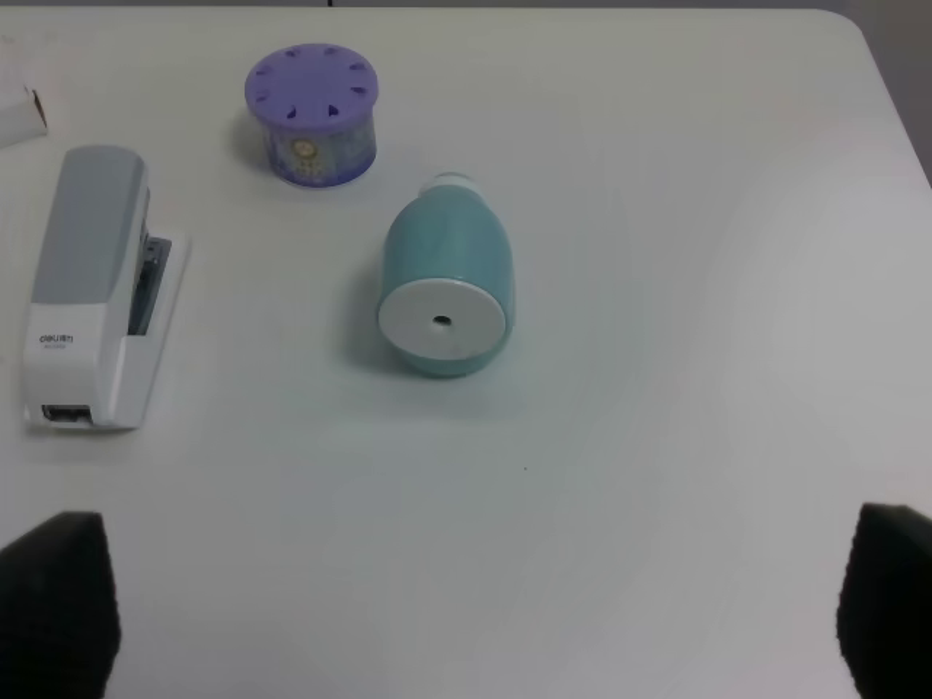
Would taping a card over the left half of the image leave the stapler mostly uncovered? no
After a left-right flip of the picture, where would the stapler sit relative to the sharpener: right or left? right
